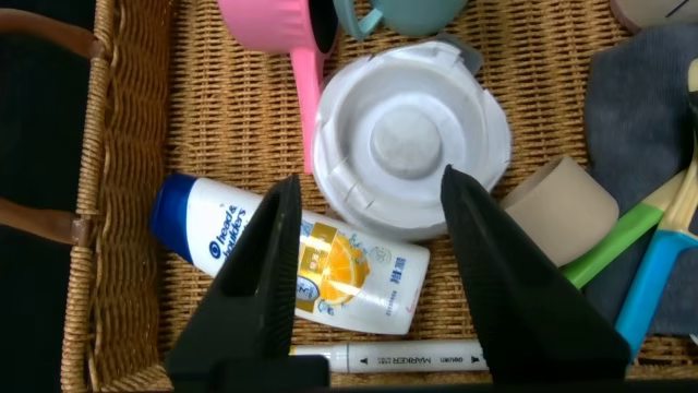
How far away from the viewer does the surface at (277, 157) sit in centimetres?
24.3 centimeters.
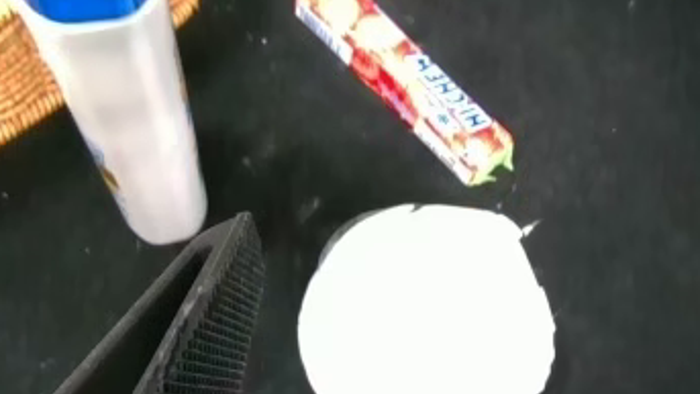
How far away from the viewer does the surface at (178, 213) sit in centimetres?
27.3 centimeters.
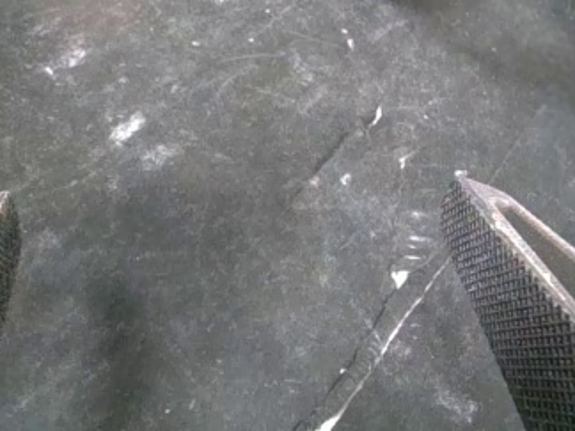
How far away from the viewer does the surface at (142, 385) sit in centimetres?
17.1 centimeters.
